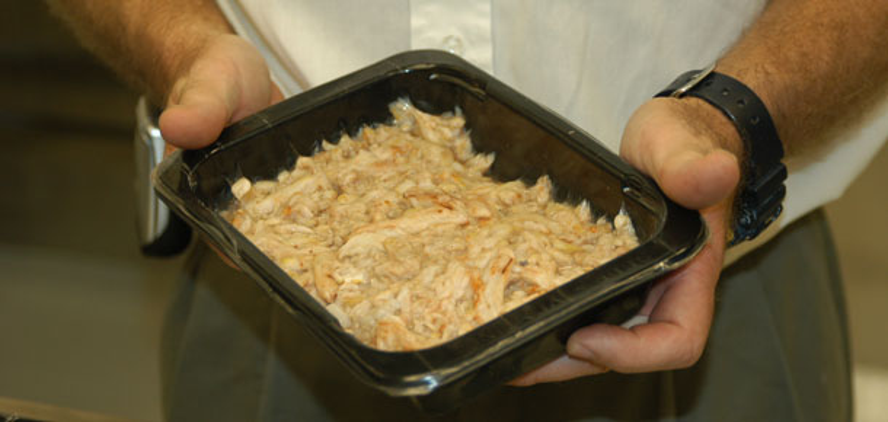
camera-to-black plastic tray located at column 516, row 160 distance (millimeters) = 566
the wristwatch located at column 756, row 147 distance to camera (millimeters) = 554
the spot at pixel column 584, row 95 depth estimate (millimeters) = 605
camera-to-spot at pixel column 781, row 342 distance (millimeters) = 648
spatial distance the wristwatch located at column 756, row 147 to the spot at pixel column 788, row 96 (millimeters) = 40
